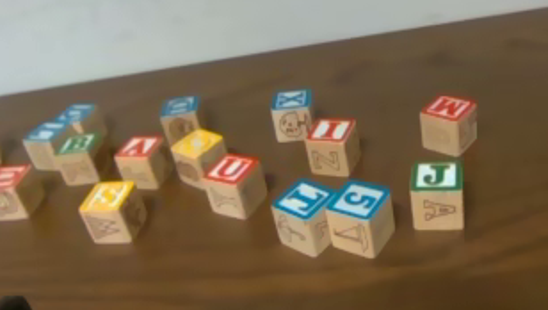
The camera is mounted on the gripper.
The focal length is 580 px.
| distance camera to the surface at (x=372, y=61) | 55.2 centimetres |
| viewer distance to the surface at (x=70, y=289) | 37.5 centimetres |
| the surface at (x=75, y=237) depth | 41.9 centimetres |
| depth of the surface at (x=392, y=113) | 46.6 centimetres |
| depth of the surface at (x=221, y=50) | 63.0 centimetres |
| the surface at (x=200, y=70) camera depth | 62.0 centimetres |
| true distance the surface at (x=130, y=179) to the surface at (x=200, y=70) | 20.6 centimetres |
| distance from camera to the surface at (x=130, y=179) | 44.7 centimetres |
